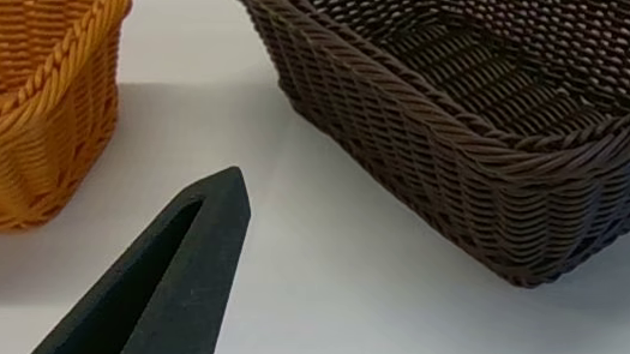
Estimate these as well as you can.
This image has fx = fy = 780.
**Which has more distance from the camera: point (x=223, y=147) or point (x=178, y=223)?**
point (x=223, y=147)

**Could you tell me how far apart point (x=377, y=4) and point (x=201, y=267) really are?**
~0.488 meters

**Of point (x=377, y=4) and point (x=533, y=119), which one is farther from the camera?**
point (x=377, y=4)

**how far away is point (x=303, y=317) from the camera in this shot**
~0.372 meters

